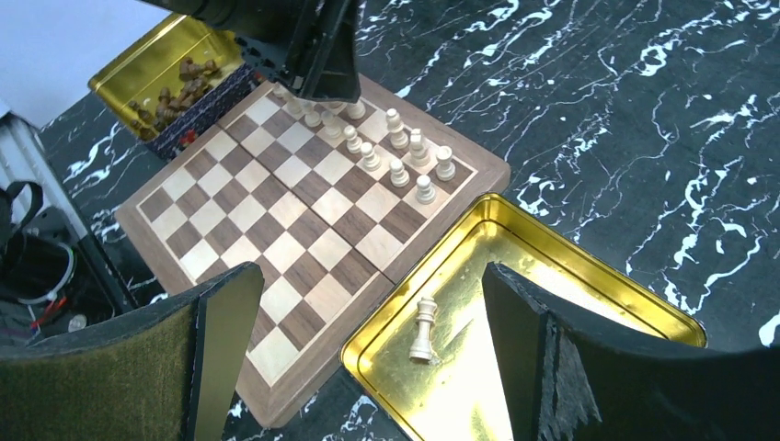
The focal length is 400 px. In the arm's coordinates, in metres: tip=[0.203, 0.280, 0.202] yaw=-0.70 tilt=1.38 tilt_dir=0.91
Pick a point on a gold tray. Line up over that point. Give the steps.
Gold tray: pixel (442, 397)
Going straight down, the gripper lands at: (430, 356)
Error right in the image ≈ 0.006 m
Error up in the image ≈ -0.027 m
Image right, in the arm's axes = (cos(yaw), sin(yaw)) = (cos(-0.70), sin(-0.70)) = (0.765, -0.644)
Image up, in the arm's axes = (-sin(yaw), cos(yaw)) = (0.644, 0.765)
Move = error right × image right + error up × image up = 0.006 × (0.765, -0.644) + (-0.027) × (0.644, 0.765) = (-0.013, -0.025) m
New position = tip + move = (0.203, 0.280) + (-0.013, -0.025) = (0.190, 0.255) m
Length of the move = √((-0.013)² + (-0.025)²) = 0.028 m
Lined up to begin with (within 0.02 m)? 0.028 ≥ 0.02, so no
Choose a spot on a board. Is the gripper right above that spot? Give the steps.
Board: pixel (267, 197)
Going straight down, the gripper lands at: (430, 356)
Error right in the image ≈ -0.143 m
Error up in the image ≈ 0.150 m
Image right, in the arm's axes = (cos(yaw), sin(yaw)) = (cos(-0.70), sin(-0.70)) = (0.765, -0.644)
Image up, in the arm's axes = (-sin(yaw), cos(yaw)) = (0.644, 0.765)
Move = error right × image right + error up × image up = -0.143 × (0.765, -0.644) + 0.150 × (0.644, 0.765) = (-0.013, 0.207) m
New position = tip + move = (0.203, 0.280) + (-0.013, 0.207) = (0.190, 0.487) m
Length of the move = √((-0.013)² + 0.207²) = 0.207 m
Lined up (within 0.02 m)? 0.207 ≥ 0.02, so no
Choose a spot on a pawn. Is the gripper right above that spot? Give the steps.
Pawn: pixel (399, 175)
Going straight down, the gripper lands at: (430, 356)
Error right in the image ≈ -0.014 m
Error up in the image ≈ 0.148 m
Image right, in the arm's axes = (cos(yaw), sin(yaw)) = (cos(-0.70), sin(-0.70)) = (0.765, -0.644)
Image up, in the arm's axes = (-sin(yaw), cos(yaw)) = (0.644, 0.765)
Move = error right × image right + error up × image up = -0.014 × (0.765, -0.644) + 0.148 × (0.644, 0.765) = (0.085, 0.122) m
New position = tip + move = (0.203, 0.280) + (0.085, 0.122) = (0.288, 0.402) m
Length of the move = √(0.085² + 0.122²) = 0.149 m
Lined up (within 0.02 m)? 0.149 ≥ 0.02, so no
